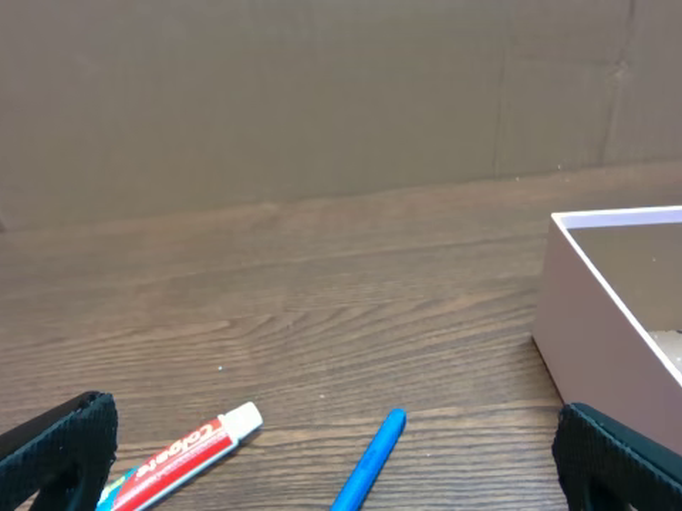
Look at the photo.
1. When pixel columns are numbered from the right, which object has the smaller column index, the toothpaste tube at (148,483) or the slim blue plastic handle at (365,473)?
The slim blue plastic handle.
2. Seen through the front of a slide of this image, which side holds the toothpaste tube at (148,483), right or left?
Left.
